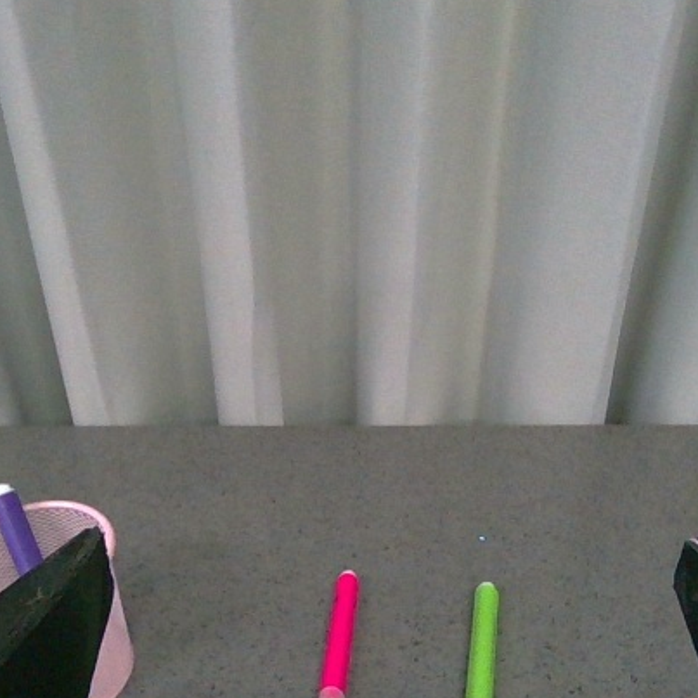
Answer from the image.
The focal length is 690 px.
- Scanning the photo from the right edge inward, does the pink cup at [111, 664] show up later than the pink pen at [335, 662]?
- yes
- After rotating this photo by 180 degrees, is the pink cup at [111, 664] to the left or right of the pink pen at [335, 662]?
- right
